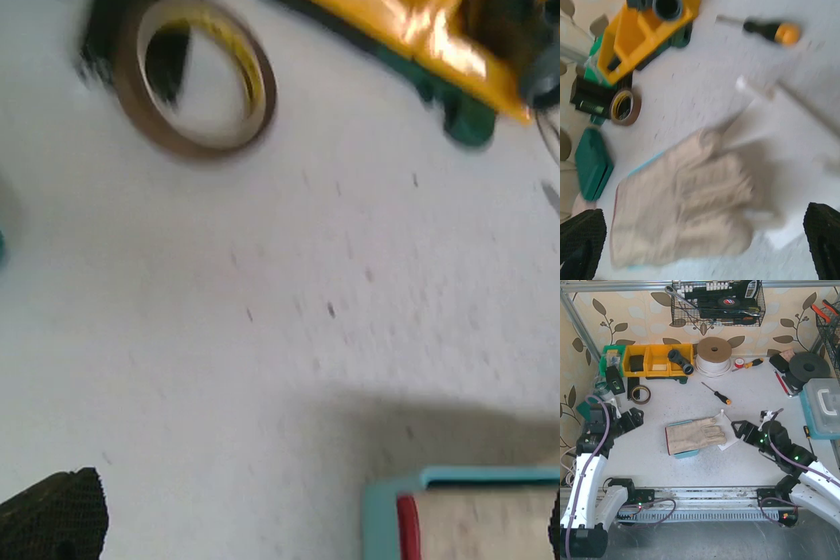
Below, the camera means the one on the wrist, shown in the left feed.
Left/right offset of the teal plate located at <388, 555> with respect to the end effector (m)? right by 0.030 m
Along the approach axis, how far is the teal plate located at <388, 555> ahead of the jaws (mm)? ~132 mm
